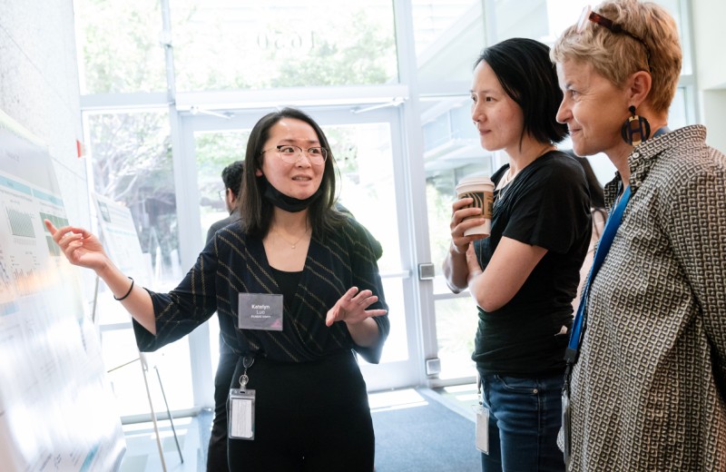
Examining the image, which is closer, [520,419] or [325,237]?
[520,419]

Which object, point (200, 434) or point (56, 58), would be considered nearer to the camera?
point (56, 58)

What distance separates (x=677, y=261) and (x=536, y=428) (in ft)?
1.89

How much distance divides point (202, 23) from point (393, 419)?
3.62 metres

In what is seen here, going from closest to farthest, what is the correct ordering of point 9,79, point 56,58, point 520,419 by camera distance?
point 520,419 → point 9,79 → point 56,58

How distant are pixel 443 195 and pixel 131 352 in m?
3.00

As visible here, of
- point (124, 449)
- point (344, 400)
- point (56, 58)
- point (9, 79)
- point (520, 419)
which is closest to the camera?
point (520, 419)

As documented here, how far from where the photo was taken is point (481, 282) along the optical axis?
1401mm

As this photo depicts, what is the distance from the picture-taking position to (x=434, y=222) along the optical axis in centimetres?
531

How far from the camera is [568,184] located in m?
1.36

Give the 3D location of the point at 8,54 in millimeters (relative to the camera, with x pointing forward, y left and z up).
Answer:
(2334, 1420, 725)

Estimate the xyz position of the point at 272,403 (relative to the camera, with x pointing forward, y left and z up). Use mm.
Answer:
(1565, 243, -450)

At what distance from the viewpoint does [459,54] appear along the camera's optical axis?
17.6 feet

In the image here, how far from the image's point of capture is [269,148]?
1.73 metres

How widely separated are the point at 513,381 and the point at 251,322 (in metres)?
0.69

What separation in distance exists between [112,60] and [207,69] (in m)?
0.76

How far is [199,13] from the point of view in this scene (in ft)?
16.2

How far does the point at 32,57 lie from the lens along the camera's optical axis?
9.29 feet

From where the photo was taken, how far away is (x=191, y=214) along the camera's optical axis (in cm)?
493

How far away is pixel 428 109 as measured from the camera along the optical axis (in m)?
5.34

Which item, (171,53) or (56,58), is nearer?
(56,58)

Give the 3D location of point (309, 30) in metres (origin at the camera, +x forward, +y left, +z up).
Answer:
(5.19, 0.47, 1.83)

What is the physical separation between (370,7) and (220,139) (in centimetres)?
180
